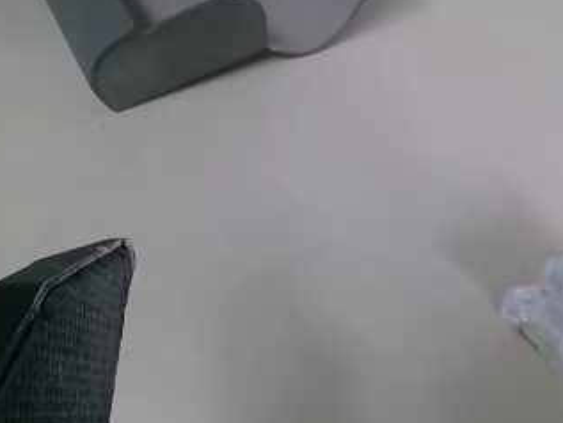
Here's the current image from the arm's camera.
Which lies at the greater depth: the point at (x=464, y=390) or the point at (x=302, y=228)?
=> The point at (x=302, y=228)
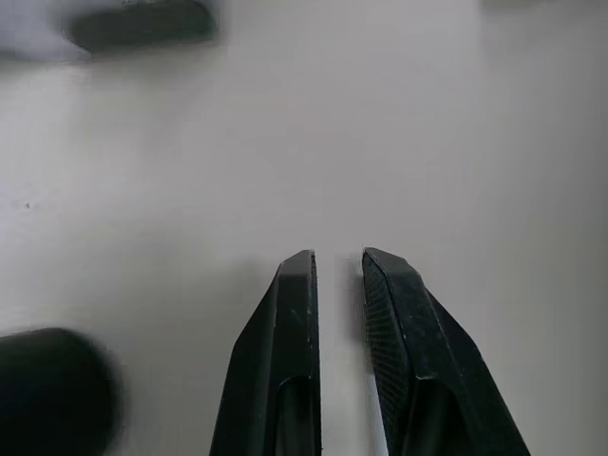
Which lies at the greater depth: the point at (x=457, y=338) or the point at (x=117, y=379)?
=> The point at (x=117, y=379)
